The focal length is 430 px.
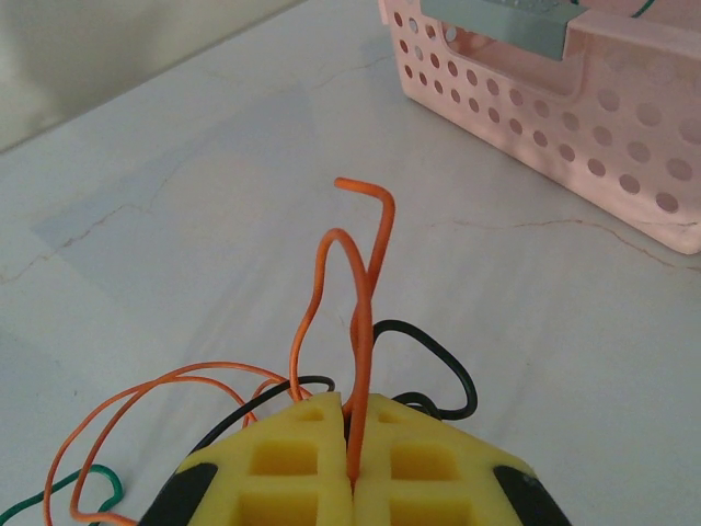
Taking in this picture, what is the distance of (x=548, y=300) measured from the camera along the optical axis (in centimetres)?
16.6

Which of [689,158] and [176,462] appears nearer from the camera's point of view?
[689,158]

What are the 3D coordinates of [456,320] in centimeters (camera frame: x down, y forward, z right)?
(2.3, 17.1, 4.3)

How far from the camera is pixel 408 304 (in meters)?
0.181

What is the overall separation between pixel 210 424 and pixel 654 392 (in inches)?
6.17

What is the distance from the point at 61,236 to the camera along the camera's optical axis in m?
0.284

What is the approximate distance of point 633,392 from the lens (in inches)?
5.41

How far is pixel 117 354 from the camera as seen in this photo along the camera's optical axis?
0.669 feet

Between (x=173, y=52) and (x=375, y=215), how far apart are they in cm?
43.9

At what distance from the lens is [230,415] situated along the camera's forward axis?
0.160 metres

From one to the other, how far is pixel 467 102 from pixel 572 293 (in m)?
0.114

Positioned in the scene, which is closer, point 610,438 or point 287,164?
point 610,438

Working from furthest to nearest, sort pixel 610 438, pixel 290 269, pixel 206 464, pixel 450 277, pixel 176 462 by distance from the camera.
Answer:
pixel 290 269 > pixel 450 277 > pixel 176 462 > pixel 610 438 > pixel 206 464

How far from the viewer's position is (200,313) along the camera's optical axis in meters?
0.207

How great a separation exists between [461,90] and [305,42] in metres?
0.228

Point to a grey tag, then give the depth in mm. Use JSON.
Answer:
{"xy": [504, 22], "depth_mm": 155}

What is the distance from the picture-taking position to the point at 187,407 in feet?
0.577

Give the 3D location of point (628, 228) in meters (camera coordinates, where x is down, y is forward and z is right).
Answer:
(-0.014, 0.177, 0.116)
